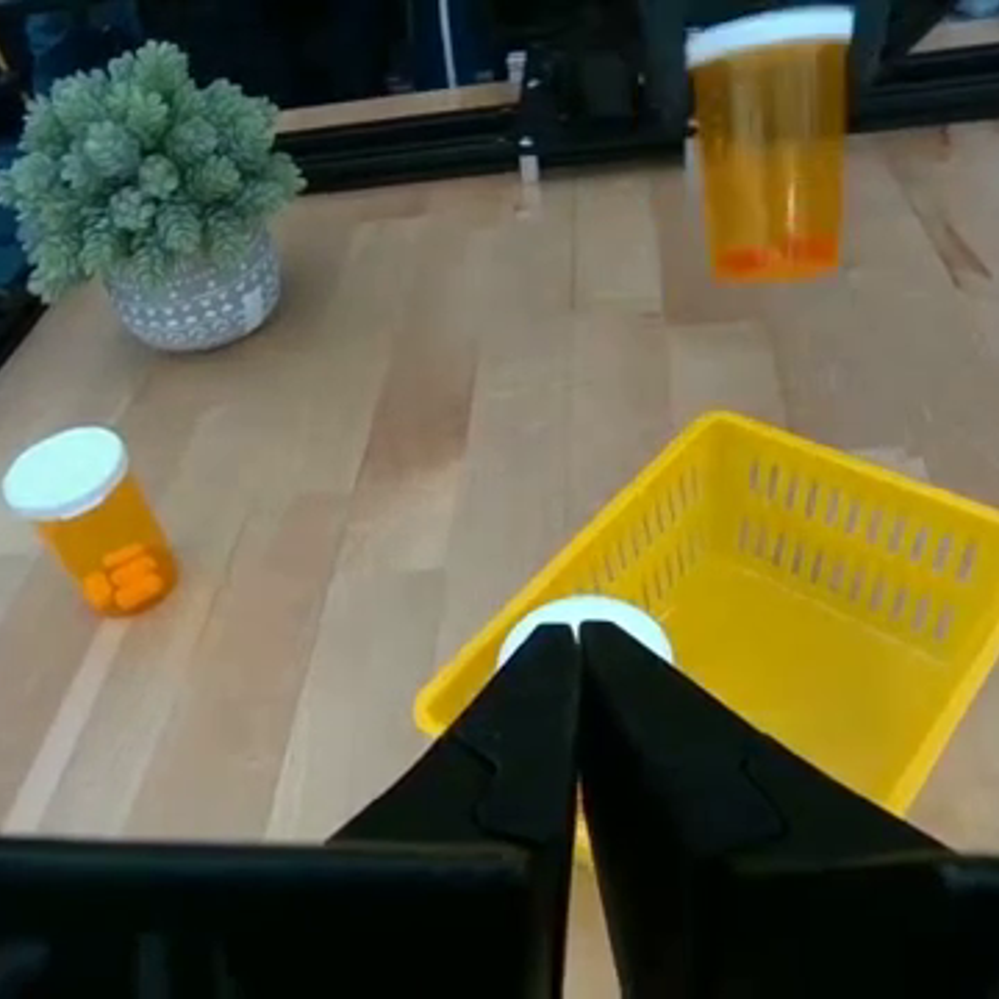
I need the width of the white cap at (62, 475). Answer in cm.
I'd say 4.4 cm.
